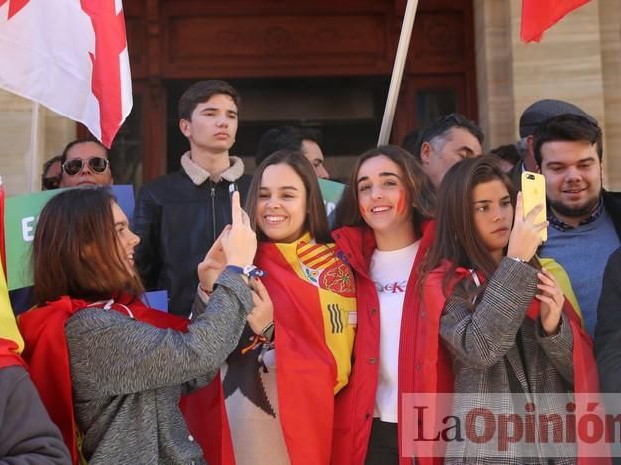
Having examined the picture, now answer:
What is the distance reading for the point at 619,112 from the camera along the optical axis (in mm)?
6860

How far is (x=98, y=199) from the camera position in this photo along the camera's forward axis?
3180 millimetres

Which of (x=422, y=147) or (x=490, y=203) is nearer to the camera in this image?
(x=490, y=203)

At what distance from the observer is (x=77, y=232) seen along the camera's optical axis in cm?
310

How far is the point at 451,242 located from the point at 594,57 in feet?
12.1

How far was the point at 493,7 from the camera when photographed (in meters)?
7.05

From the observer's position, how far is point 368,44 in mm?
7509

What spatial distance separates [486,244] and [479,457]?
0.80m

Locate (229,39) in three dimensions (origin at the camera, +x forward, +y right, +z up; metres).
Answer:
(7.52, -0.63, 1.50)

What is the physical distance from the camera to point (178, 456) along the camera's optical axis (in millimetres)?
3021

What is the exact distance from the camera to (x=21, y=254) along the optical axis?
12.1 ft

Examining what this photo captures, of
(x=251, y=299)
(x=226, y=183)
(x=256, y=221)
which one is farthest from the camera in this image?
(x=226, y=183)

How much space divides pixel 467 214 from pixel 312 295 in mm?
647

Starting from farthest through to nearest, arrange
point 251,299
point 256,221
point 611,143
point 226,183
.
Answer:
point 611,143 > point 226,183 > point 256,221 > point 251,299

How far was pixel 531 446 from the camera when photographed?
319 centimetres

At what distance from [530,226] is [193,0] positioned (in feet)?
16.0

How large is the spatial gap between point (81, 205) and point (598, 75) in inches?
179

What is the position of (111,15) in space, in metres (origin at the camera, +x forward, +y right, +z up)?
(4.33, -0.89, 0.97)

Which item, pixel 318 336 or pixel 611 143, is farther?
pixel 611 143

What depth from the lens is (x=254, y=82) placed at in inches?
323

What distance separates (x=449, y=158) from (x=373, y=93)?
364 cm

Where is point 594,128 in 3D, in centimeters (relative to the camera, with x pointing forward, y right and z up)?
(426, 124, 45)

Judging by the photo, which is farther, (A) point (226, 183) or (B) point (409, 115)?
(B) point (409, 115)
